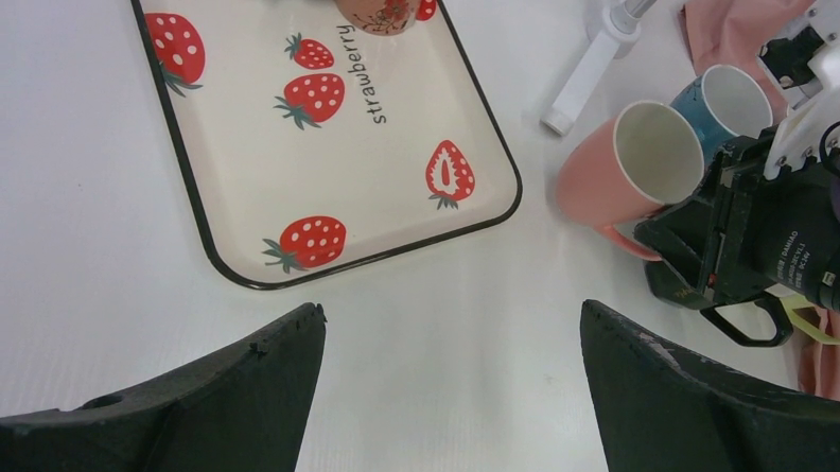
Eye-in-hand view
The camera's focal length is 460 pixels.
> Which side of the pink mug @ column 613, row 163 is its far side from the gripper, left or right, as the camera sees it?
right
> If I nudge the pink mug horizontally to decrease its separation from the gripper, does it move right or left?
left
